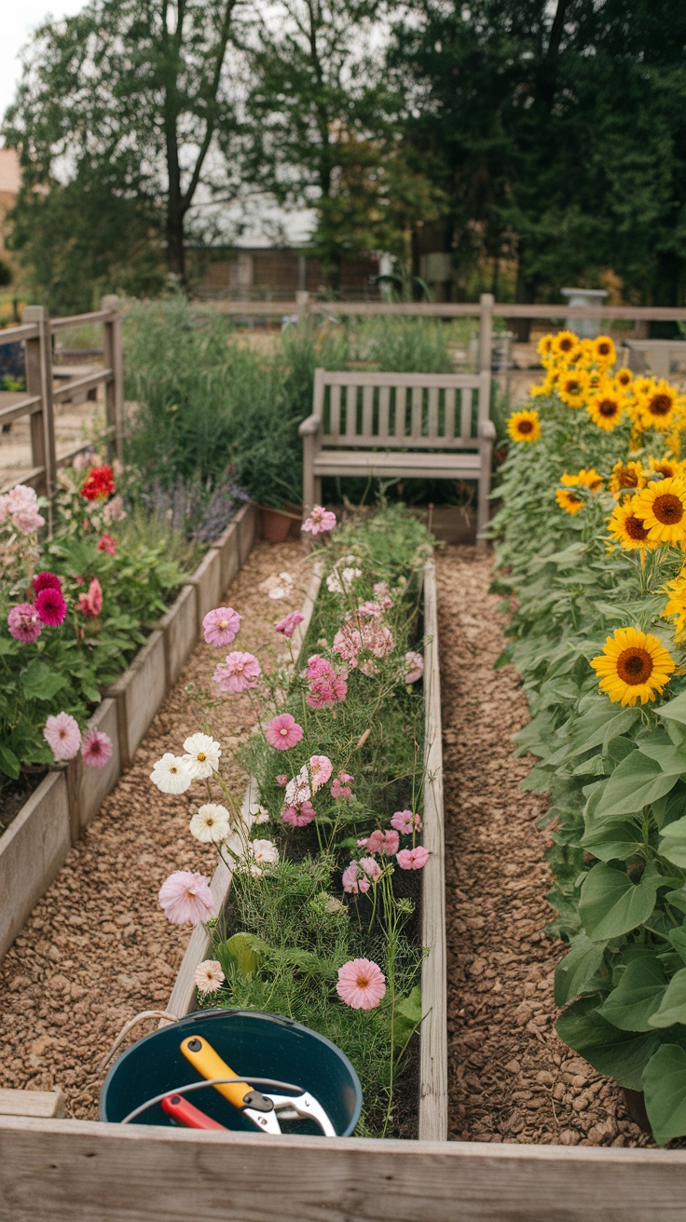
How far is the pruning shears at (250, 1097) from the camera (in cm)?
124.2
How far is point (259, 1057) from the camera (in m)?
1.421
